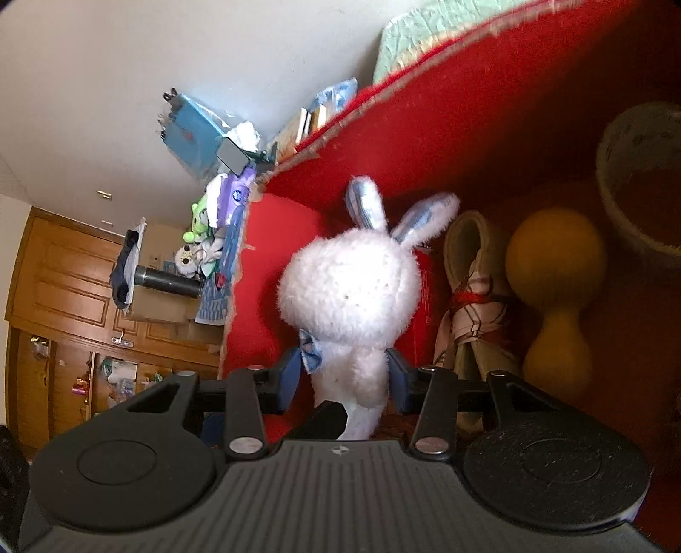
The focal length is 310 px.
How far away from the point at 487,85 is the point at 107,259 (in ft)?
8.059

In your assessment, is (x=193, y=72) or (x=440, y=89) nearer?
(x=440, y=89)

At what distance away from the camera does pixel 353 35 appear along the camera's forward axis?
454mm

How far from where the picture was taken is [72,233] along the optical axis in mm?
1672

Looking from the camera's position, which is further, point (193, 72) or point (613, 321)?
point (193, 72)

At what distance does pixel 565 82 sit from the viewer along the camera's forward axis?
0.307ft

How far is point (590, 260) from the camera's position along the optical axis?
116mm

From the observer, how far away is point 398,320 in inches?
6.15

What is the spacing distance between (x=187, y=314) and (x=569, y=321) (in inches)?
43.24

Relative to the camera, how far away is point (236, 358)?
0.654 ft

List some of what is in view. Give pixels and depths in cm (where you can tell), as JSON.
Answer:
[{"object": "bowl", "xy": [639, 192]}, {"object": "white plush bunny", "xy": [353, 281], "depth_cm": 15.4}, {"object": "red cardboard box", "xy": [426, 128], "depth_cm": 14.6}]

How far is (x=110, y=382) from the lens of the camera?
1.823m

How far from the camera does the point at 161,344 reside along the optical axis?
2.079 meters

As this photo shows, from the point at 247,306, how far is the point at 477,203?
170 mm

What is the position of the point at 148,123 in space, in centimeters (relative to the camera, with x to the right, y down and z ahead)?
(-56.5, -44.9, 73.2)

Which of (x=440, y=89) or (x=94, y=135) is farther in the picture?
(x=94, y=135)

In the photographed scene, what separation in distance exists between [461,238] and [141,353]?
8.015 ft

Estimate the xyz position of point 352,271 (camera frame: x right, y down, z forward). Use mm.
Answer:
(5, -3, 155)
